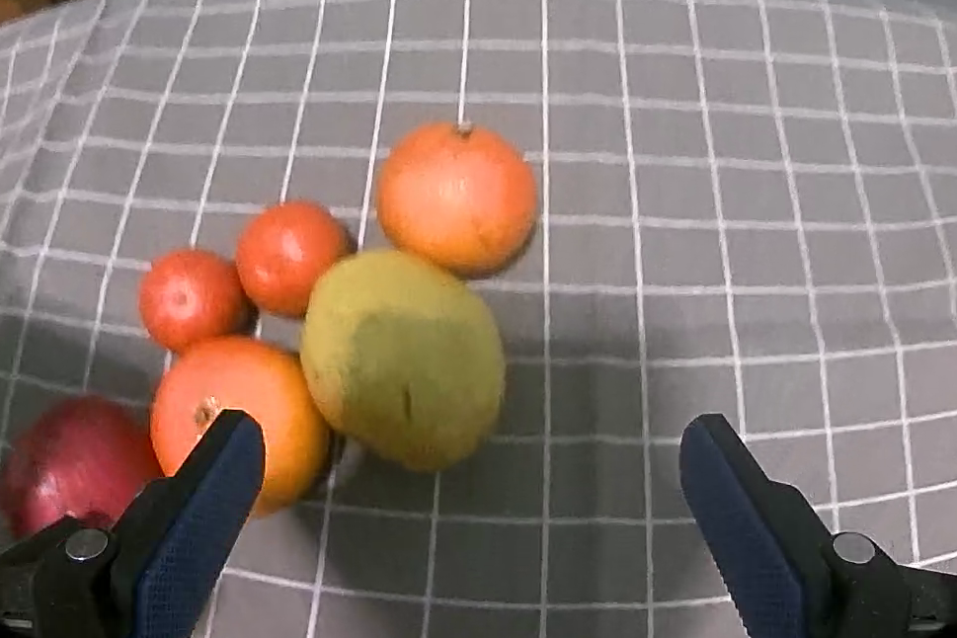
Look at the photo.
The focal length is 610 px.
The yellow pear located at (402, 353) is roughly 69 millimeters across.
